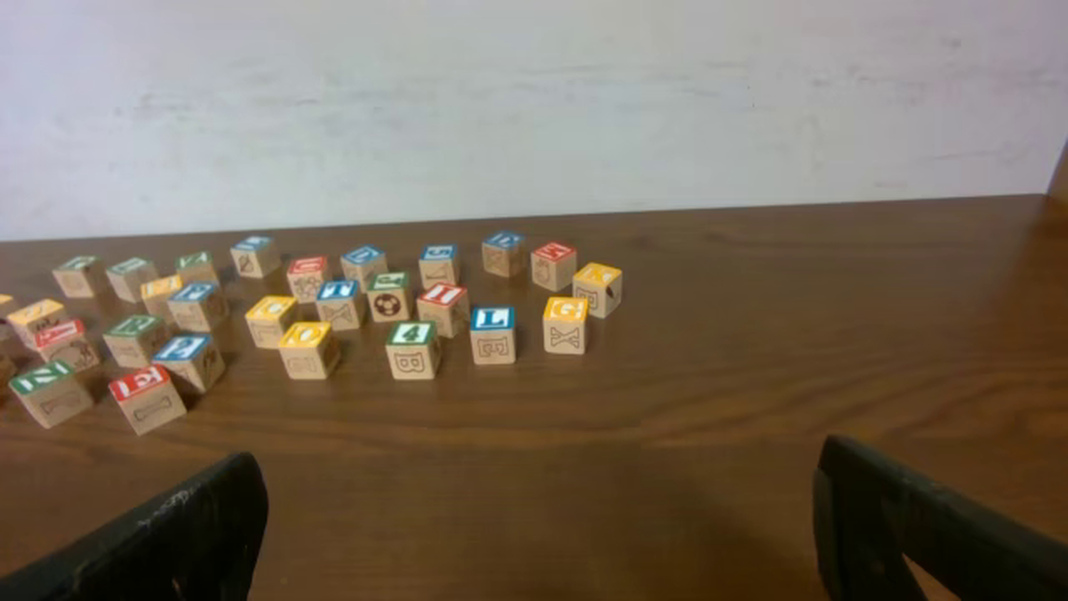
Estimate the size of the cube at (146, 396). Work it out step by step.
Physical size ≈ 3.7 cm
Opposite edges: (135, 374), (161, 425)
Size in the image = √((161 - 135)² + (425 - 374)²) = 57 px
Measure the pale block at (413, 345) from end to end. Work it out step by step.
Physical size ≈ 4.0 cm
Opposite edges: (413, 323), (413, 379)
Size in the image = 379 - 323 = 56 px
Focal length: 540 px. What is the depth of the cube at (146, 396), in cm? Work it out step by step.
Distance = focal length × physical size / size in the image = 540 × 3.7 / 57 = 35.1 cm
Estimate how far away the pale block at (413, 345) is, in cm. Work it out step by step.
Distance = focal length × physical size / size in the image = 540 × 4.0 / 56 = 38.6 cm
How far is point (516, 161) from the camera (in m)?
0.596
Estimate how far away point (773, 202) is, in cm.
61.6
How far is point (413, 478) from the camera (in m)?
0.310
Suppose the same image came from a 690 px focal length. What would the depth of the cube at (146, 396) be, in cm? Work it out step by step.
Distance = focal length × physical size / size in the image = 690 × 3.7 / 57 = 44.8 cm
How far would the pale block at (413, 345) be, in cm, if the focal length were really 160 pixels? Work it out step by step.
Distance = focal length × physical size / size in the image = 160 × 4.0 / 56 = 11.4 cm
